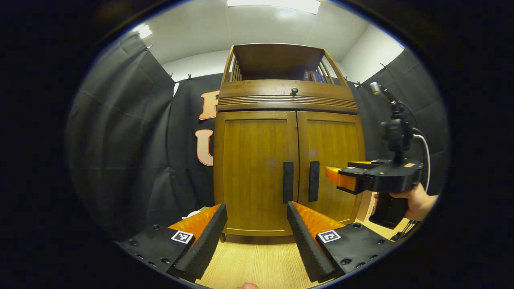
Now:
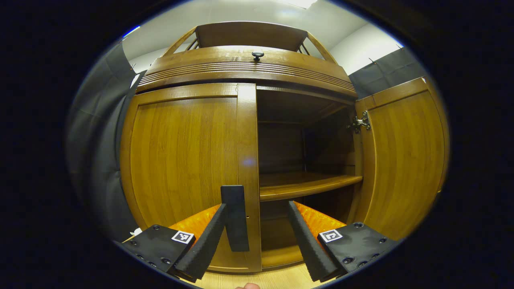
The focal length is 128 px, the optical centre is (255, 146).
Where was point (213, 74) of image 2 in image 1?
[271, 104]
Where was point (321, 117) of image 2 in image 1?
hidden
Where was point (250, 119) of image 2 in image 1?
[294, 132]
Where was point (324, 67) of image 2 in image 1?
[336, 92]
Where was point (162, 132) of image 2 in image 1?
[248, 137]
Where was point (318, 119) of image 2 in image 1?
hidden
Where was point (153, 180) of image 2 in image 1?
[241, 163]
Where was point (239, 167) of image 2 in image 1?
[289, 155]
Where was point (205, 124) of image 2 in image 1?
[272, 134]
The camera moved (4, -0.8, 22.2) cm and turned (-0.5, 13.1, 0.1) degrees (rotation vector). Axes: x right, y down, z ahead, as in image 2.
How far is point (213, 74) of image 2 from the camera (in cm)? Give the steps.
In image 1: (271, 104)
Lens distortion: too large to triangulate
Estimated depth ≈ 20.9 cm
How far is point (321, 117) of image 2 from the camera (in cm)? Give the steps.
In image 1: hidden, so can't triangulate
Estimated depth ≈ 40.6 cm
